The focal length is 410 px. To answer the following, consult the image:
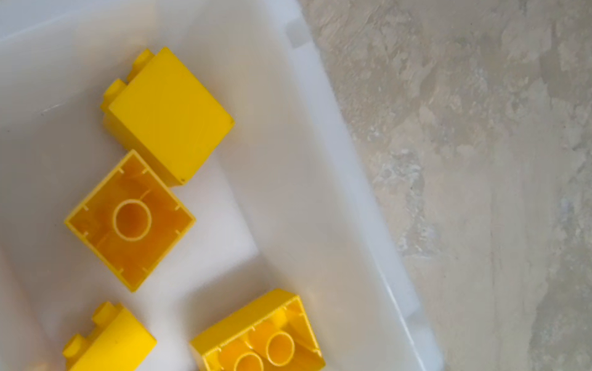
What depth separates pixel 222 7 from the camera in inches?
5.36

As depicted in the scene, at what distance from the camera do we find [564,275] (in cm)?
29.6

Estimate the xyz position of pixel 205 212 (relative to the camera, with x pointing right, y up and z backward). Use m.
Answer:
(-0.041, -0.011, -0.180)

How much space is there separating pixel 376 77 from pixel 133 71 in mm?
130

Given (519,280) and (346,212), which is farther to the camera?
(519,280)

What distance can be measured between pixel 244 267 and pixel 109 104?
0.294 ft

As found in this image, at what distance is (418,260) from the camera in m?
0.242

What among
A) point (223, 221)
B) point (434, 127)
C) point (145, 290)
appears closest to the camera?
point (145, 290)

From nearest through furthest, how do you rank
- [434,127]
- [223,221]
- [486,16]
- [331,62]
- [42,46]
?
[42,46]
[223,221]
[331,62]
[434,127]
[486,16]

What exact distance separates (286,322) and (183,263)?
50 millimetres

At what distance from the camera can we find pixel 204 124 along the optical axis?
0.491ft

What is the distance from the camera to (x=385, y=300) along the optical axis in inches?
5.84

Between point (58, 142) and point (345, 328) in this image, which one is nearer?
point (58, 142)

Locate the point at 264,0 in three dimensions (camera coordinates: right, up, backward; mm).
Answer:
(-10, 51, -123)

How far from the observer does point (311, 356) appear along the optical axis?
18.3cm

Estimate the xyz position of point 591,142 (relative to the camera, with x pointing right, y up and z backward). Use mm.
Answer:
(176, 25, -314)

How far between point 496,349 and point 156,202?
217 mm

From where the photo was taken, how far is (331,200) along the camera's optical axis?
0.145 metres

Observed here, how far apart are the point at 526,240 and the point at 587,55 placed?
0.399 feet

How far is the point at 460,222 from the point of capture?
0.258 metres

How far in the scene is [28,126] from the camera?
0.463ft

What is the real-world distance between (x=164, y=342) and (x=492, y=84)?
227mm
